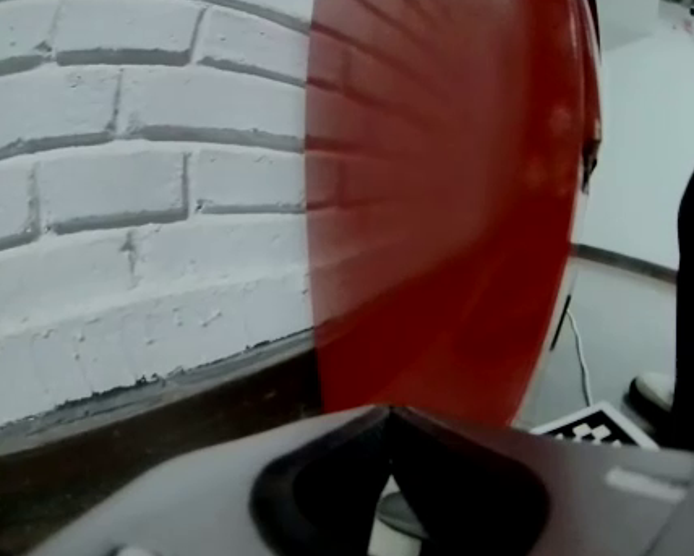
Depth comparison between the spot at pixel column 263, row 282 and the spot at pixel column 206, row 135: which is farther?
The spot at pixel column 263, row 282.
What distance separates the spot at pixel column 192, row 281 from the camera?
About 199 mm.
Hey, which is nearer the camera, the spot at pixel column 245, row 261 or the spot at pixel column 187, row 258?
The spot at pixel column 187, row 258.
I'm wondering how far the spot at pixel column 192, row 281 is from the spot at pixel column 187, row 258.
About 20 mm.
